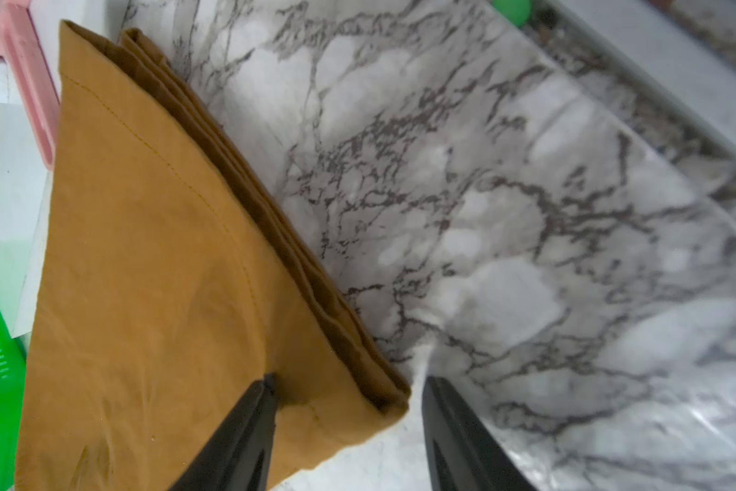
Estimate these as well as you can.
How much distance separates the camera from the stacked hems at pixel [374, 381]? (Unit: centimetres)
9.3cm
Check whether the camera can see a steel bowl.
No
